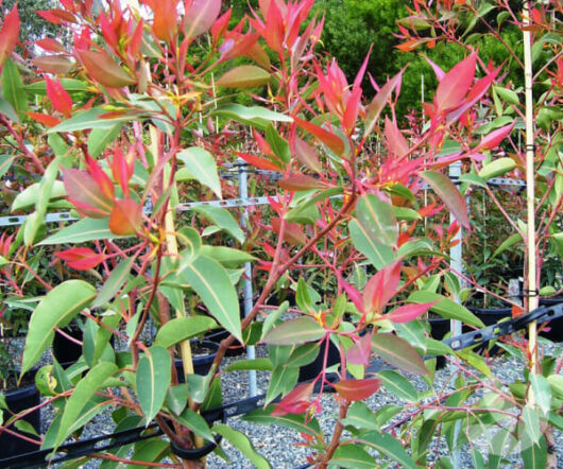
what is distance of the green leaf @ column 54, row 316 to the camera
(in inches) 43.8 inches
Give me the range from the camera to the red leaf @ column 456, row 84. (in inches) 43.1 inches
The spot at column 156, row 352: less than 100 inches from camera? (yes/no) yes
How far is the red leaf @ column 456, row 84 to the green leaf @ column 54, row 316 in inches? 24.3 inches
